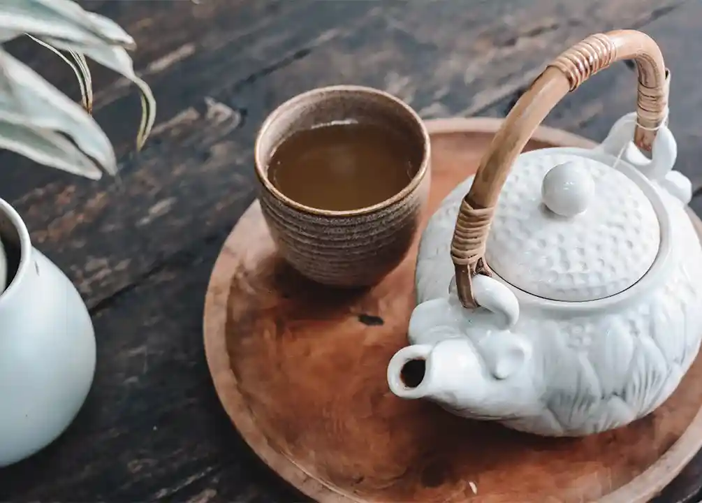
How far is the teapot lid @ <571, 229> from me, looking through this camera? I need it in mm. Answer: 505 mm
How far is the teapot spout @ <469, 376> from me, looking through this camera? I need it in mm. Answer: 499 mm
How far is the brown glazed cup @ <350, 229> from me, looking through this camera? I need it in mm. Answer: 564 mm
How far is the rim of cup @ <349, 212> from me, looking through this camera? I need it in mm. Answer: 557 mm
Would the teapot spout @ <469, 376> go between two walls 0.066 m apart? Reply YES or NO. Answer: YES
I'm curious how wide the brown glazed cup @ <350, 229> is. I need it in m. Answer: 0.078 m
